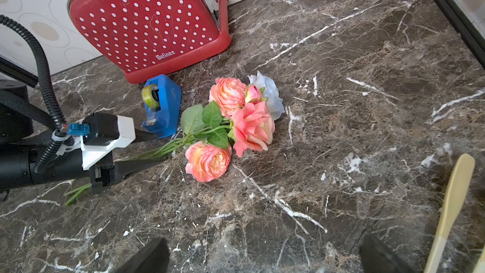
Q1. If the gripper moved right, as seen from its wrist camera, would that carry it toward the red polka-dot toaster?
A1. no

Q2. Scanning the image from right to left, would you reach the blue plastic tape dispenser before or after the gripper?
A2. after

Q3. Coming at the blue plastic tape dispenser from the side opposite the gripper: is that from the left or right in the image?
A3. left

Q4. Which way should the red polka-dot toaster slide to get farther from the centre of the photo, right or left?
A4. left

